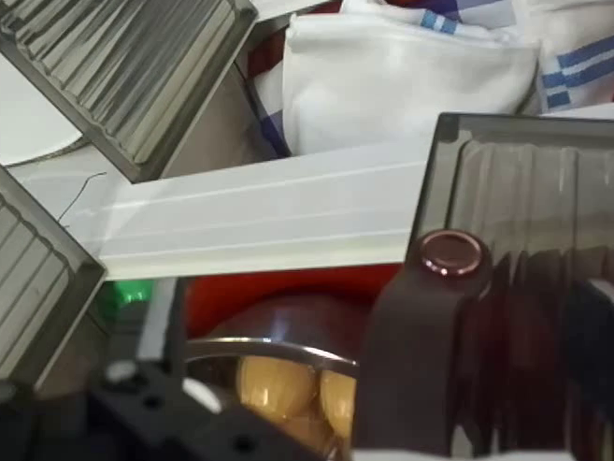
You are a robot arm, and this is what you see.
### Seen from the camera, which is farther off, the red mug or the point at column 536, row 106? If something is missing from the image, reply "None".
None

### The point at column 357, row 92: less than 0.3 metres from camera?
Nope

### More than 0.4 metres between the camera and the metal bowl? If something is missing from the image, reply "None".
Nope

